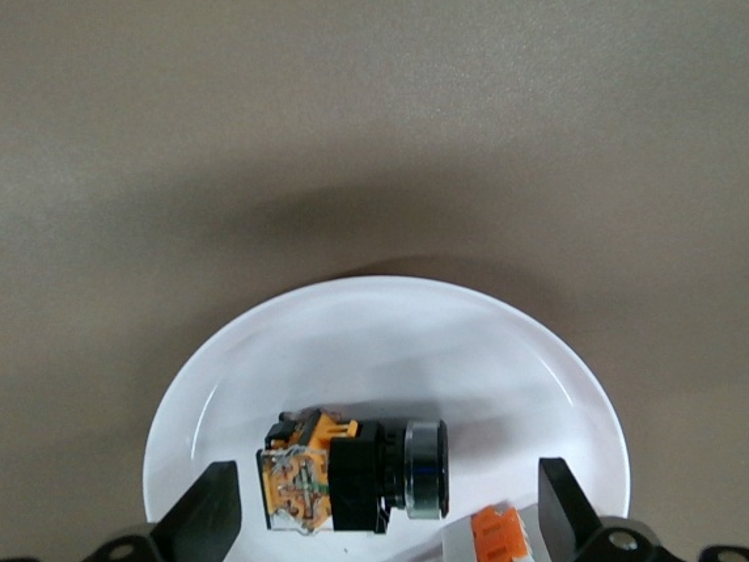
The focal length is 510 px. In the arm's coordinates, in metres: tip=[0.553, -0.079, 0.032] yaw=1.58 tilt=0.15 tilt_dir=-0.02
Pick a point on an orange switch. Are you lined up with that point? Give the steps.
Orange switch: at (355, 473)
Going straight down, the gripper lands at: (394, 406)
Error right in the picture: about -0.012 m
Error up in the picture: about -0.012 m
Picture right, in the arm's axes = (cos(yaw), sin(yaw)) = (cos(1.58), sin(1.58)) = (-0.009, 1.000)
Picture up, in the arm's axes = (-sin(yaw), cos(yaw)) = (-1.000, -0.009)
Move = error right * picture right + error up * picture up = -0.012 * (-0.009, 1.000) + (-0.012) * (-1.000, -0.009) = (0.012, -0.012) m
Target = tip + move = (0.553, -0.079) + (0.012, -0.012) = (0.565, -0.091) m
Length of the move = sqrt(0.012^2 + (-0.012)^2) = 0.017 m
Lined up (within 0.02 m)? 0.017 < 0.02, so yes
